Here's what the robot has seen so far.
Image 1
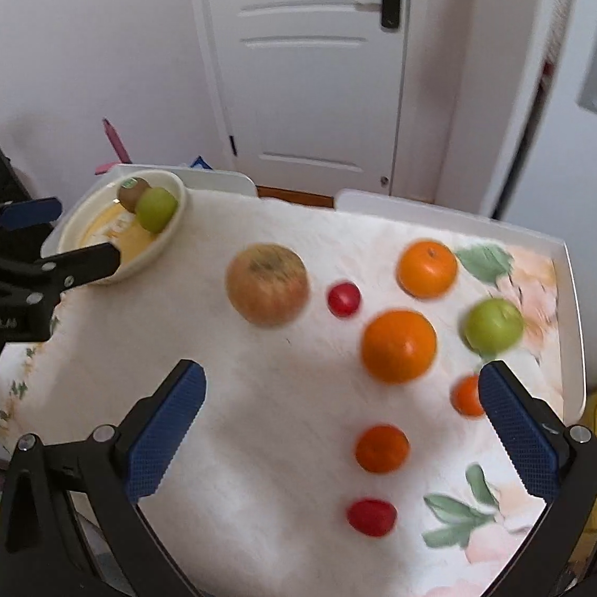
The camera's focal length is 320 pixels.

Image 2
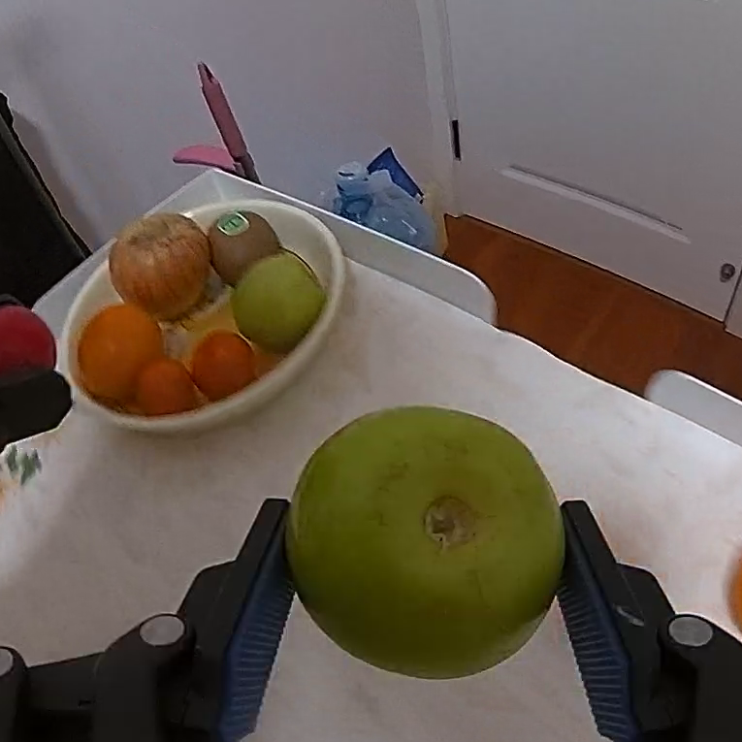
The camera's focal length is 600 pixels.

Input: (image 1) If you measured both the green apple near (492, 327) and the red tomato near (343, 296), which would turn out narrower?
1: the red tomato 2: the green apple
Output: 1: the red tomato
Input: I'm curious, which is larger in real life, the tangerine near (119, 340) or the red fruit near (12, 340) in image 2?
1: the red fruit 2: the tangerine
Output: 2: the tangerine
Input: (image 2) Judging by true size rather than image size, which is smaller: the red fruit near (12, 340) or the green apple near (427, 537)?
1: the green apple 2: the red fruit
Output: 2: the red fruit
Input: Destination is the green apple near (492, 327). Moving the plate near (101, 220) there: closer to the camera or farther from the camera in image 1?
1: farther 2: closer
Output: 2: closer
